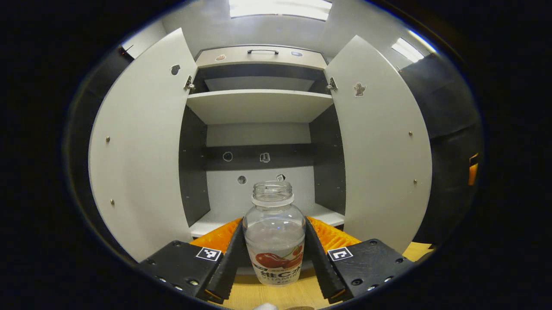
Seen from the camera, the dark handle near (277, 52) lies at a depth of 350 mm.
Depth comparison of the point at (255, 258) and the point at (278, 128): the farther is the point at (278, 128).
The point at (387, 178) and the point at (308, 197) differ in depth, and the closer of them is the point at (387, 178).
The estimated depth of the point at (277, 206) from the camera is 113 mm.
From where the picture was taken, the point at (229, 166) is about 535 mm away.
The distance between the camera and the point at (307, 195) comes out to 596 mm.
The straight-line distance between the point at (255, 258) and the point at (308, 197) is 527 mm.
